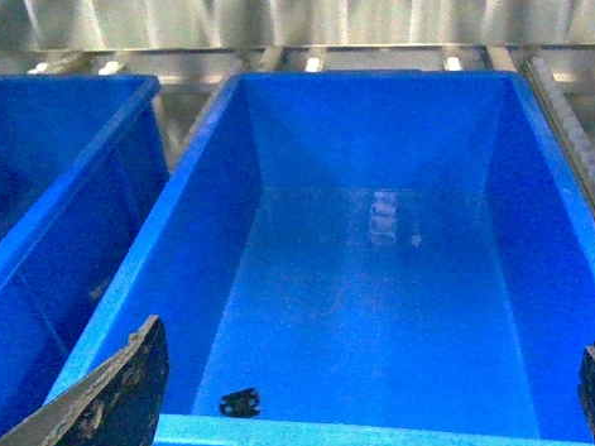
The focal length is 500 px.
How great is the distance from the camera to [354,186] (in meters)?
0.733

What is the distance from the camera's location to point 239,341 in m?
0.527

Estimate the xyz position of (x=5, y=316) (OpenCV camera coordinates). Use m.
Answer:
(-0.216, 0.070, 0.383)

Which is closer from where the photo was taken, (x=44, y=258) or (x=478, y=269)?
(x=44, y=258)

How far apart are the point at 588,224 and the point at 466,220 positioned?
26.9cm

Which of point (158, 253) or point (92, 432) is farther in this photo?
point (158, 253)

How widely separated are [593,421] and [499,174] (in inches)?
23.13

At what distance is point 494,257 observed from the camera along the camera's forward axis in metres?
0.601

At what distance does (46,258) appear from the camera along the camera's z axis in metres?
0.427

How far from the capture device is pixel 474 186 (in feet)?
2.319

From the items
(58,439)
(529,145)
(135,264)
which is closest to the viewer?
(58,439)

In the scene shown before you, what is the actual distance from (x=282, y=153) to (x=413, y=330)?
0.324m

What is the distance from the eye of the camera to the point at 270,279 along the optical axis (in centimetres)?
60.0

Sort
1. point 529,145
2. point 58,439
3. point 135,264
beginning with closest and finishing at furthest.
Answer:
1. point 58,439
2. point 135,264
3. point 529,145

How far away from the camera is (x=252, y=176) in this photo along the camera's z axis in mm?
698

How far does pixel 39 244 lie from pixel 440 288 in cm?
40.5

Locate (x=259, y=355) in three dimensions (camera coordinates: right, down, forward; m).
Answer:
(-0.038, 0.135, 0.510)

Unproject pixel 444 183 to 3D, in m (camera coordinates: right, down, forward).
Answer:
(0.211, -0.056, 0.711)

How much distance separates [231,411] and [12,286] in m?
0.208

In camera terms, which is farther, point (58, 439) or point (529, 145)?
point (529, 145)

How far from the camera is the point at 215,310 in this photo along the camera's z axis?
1.765 feet

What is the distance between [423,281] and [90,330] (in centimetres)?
37.4

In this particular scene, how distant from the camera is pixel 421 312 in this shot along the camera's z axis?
21.31 inches
